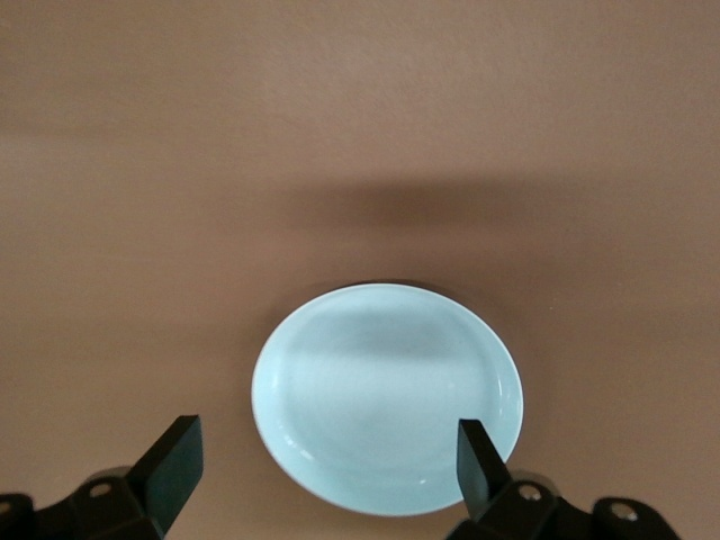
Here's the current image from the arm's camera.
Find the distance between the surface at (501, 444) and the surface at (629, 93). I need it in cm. Straight line: 23.1cm.
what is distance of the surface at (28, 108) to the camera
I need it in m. It's about 0.280m away.
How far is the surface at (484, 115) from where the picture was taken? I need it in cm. Roughly 25.1cm.
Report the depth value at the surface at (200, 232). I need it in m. It's 0.292m away.
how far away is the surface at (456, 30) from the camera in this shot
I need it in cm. It's 24.0cm away.
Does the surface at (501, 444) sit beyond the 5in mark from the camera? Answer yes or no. Yes
